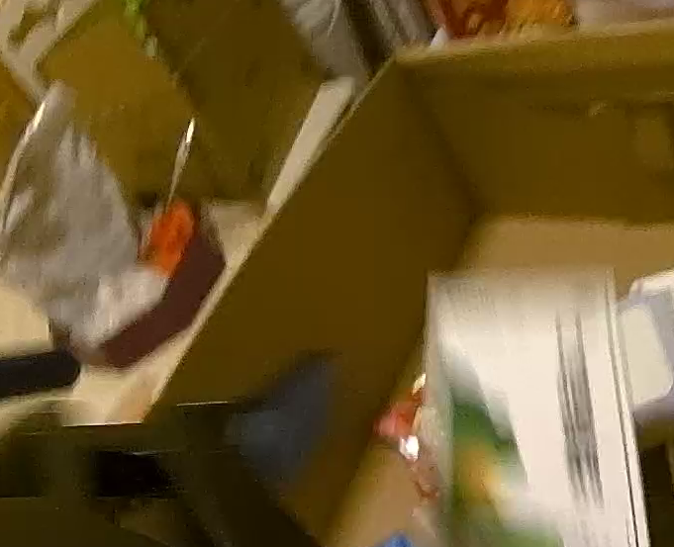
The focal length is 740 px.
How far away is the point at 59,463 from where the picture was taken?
0.274 ft

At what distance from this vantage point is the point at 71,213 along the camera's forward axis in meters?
1.088

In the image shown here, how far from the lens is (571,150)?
1.234 ft

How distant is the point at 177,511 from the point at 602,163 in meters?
0.344

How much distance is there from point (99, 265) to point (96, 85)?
0.933 ft

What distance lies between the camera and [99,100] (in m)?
1.143

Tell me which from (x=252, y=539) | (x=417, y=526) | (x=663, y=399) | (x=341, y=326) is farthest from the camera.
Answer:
(x=341, y=326)

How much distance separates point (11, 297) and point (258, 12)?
73.0 cm

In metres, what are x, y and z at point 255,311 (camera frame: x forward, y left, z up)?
(0.322, 0.036, -0.017)

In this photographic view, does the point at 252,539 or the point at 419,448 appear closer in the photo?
the point at 252,539

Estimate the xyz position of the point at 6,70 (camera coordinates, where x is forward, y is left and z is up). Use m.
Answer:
(1.282, 0.650, 0.356)

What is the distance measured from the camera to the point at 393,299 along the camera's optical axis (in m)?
0.398

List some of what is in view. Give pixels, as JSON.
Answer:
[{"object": "green-and-white spray box", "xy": [536, 421]}]

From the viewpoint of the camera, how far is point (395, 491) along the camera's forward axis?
35.8 cm

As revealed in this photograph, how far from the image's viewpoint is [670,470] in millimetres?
274

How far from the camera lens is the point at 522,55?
345 millimetres

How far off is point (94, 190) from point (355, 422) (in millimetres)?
841

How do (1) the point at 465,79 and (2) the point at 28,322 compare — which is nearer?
(1) the point at 465,79
